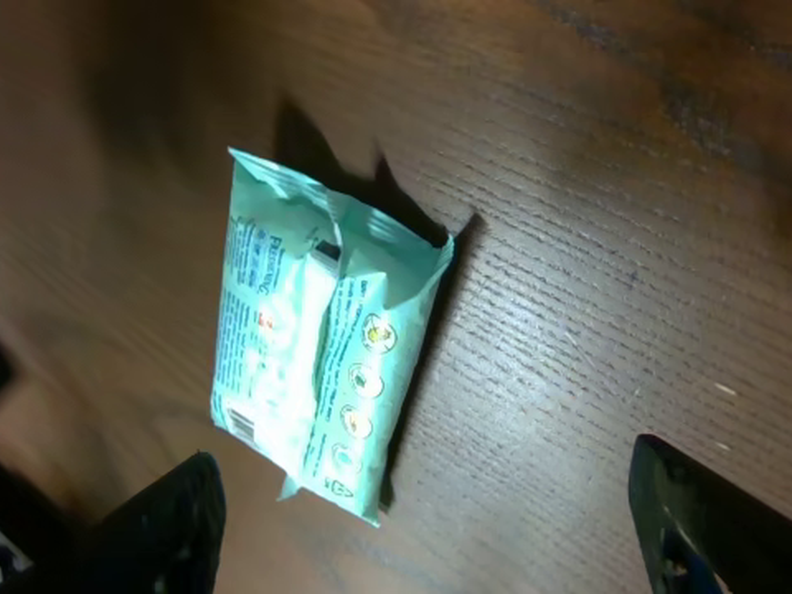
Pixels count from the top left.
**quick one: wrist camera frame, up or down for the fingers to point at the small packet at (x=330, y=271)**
Shift up, then it points at the small packet.

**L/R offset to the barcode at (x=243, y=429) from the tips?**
Something like 0.066 m to the left.

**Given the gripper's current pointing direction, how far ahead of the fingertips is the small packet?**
Looks like 0.074 m.

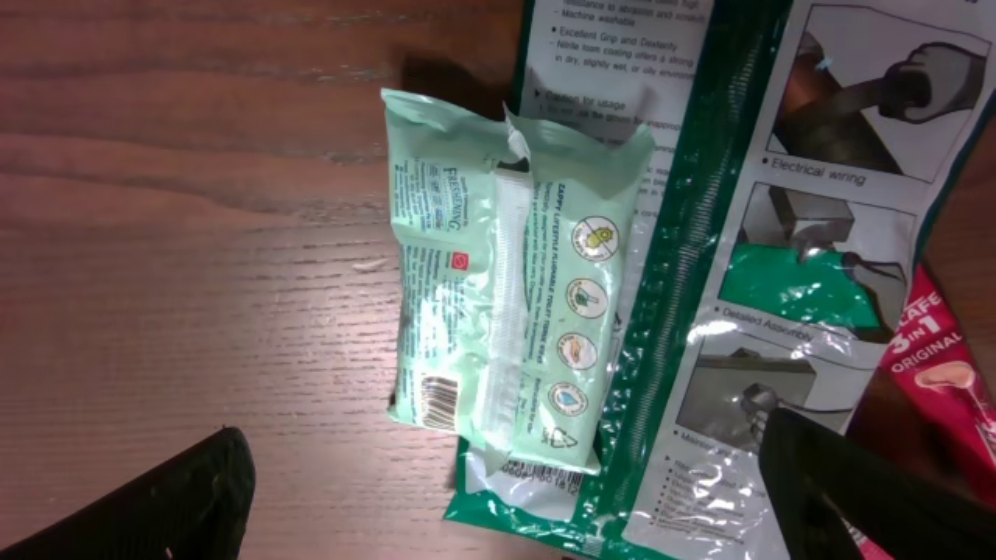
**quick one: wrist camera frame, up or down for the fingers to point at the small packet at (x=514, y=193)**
Shift up, then it points at the small packet at (x=514, y=193).

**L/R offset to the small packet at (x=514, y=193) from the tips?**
Something like 0.005 m to the right.

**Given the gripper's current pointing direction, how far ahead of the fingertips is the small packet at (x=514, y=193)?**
Looks like 0.064 m.

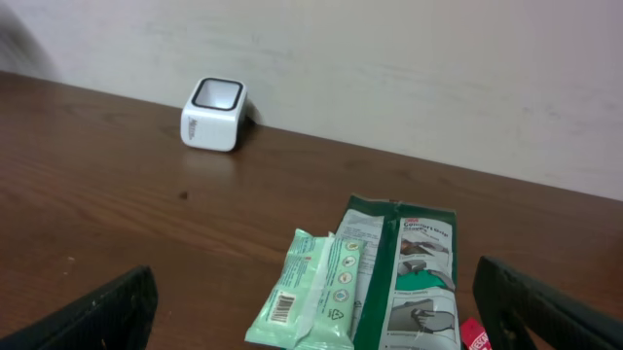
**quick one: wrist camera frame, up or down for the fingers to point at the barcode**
Shift down, then it points at the barcode.

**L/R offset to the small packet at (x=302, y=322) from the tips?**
Something like 0.006 m to the left.

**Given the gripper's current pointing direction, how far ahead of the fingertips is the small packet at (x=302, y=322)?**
Looks like 0.103 m.

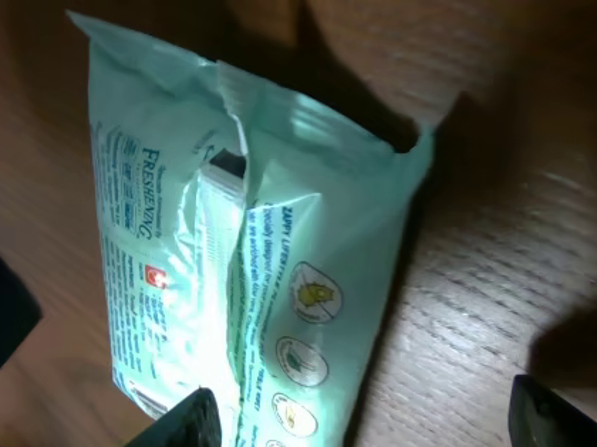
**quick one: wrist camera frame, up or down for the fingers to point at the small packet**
Shift up, then it points at the small packet.

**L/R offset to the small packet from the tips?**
Something like 0.016 m to the left.

